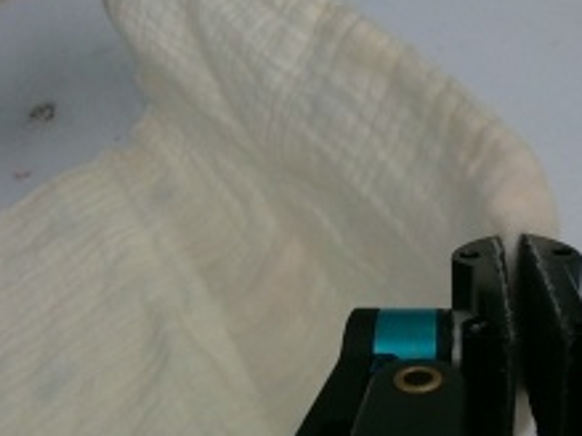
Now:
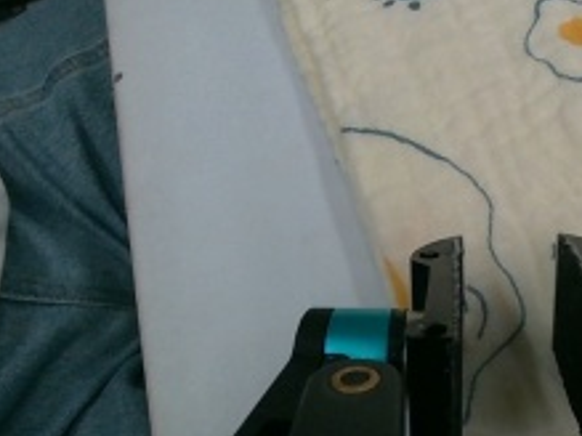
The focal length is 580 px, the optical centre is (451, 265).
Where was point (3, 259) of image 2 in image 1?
out of view
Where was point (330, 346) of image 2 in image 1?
on the gripper
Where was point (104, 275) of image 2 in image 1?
out of view
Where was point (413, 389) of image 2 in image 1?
on the gripper
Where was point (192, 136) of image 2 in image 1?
out of view
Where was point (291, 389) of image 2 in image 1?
on the gripper
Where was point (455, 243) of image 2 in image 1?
on the gripper
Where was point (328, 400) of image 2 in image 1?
on the gripper
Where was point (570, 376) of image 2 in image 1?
on the gripper
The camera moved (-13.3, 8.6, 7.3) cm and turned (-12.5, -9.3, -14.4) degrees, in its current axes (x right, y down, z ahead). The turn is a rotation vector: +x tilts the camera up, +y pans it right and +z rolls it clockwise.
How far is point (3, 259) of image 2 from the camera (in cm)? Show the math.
Same point in image 1: out of view, so can't triangulate
Estimated depth ≈ 22.2 cm
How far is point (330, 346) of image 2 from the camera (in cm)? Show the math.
Same point in image 1: it moves with the camera, so can't triangulate
Estimated depth ≈ 8.0 cm
